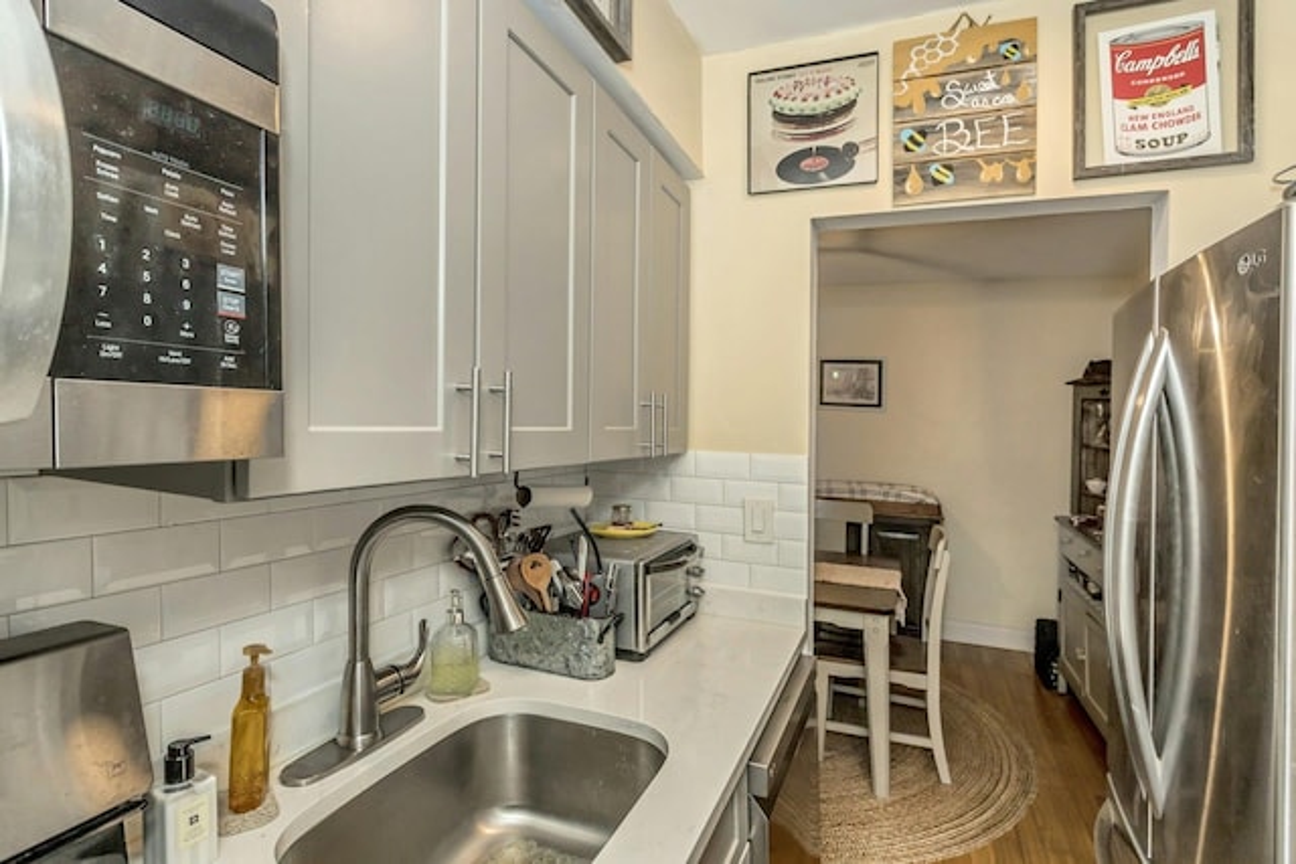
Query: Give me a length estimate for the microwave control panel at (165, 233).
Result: 0.28 m
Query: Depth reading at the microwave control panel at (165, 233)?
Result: 0.70 m
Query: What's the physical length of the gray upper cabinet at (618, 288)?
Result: 0.70 m
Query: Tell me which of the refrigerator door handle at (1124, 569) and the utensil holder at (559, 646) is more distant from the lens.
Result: the utensil holder
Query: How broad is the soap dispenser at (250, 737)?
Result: 0.05 m
